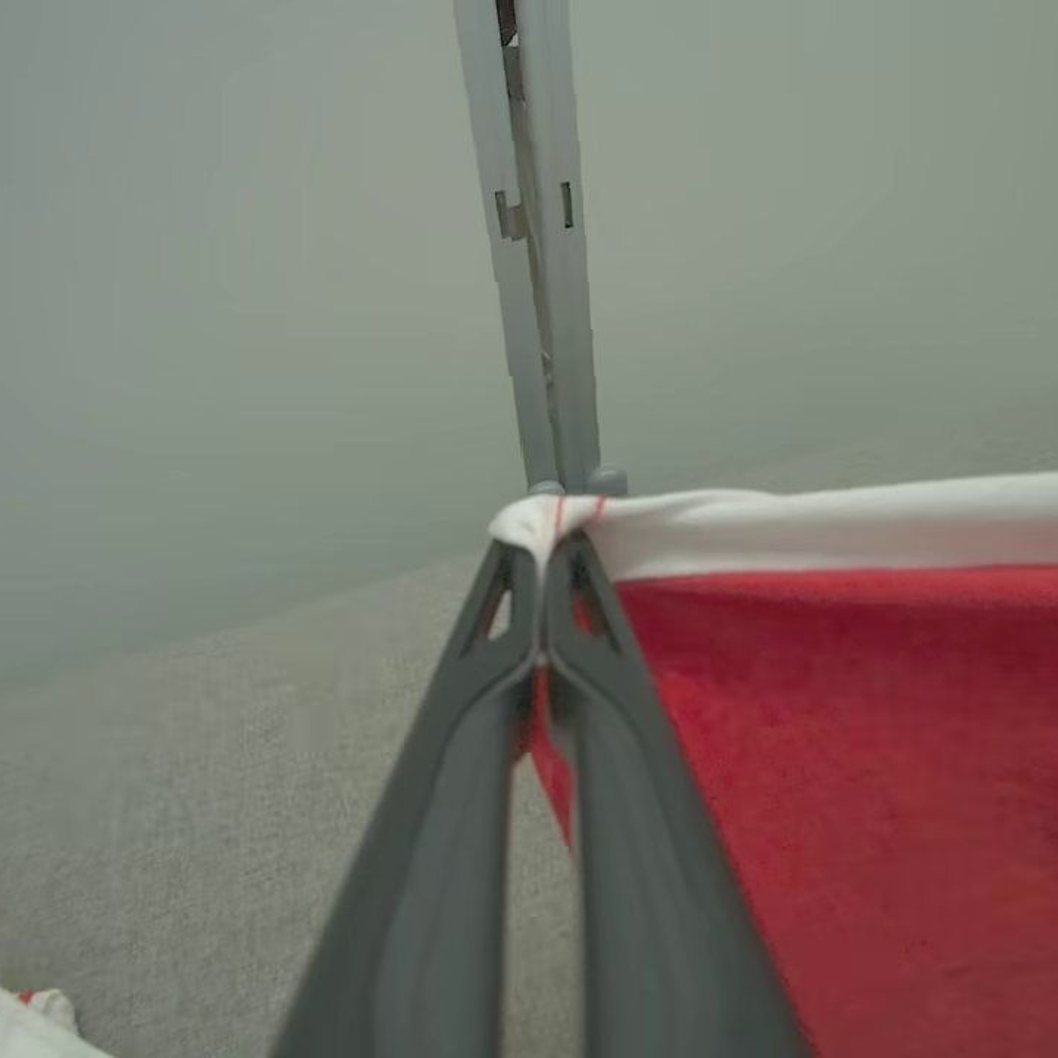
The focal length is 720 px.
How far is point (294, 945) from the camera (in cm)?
20.1
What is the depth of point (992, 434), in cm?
41.5
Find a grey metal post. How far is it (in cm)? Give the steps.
Pixel: (544, 229)
Opposite edges: (492, 248), (586, 240)
Apparent size = √((586 − 492)² + (248 − 240)²) = 94 px
Physical size ≈ 7.8 cm
Distance from the camera = focal length × physical size / apparent size = 720 × 7.8 / 94 = 59.7 cm
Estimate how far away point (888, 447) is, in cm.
42.5
